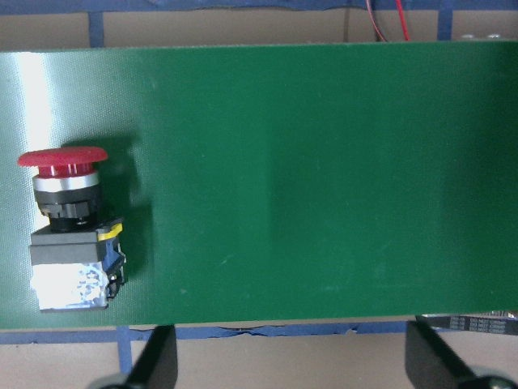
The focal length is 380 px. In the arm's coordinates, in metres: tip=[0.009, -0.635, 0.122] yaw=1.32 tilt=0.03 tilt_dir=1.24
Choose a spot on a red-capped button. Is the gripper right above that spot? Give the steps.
Red-capped button: pixel (65, 161)
Spot straight below the gripper: (279, 286)
Error right in the image ≈ -0.100 m
Error up in the image ≈ 0.073 m
Image right, in the arm's axes = (cos(yaw), sin(yaw)) = (cos(1.32), sin(1.32)) = (0.248, 0.969)
Image up, in the arm's axes = (-sin(yaw), cos(yaw)) = (-0.969, 0.248)
Move = error right × image right + error up × image up = -0.100 × (0.248, 0.969) + 0.073 × (-0.969, 0.248) = (-0.096, -0.079) m
Target = tip + move = (0.009, -0.635) + (-0.096, -0.079) = (-0.087, -0.714) m
Length of the move = √((-0.096)² + (-0.079)²) = 0.124 m
Lined up (within 0.02 m)? 0.124 ≥ 0.02, so no
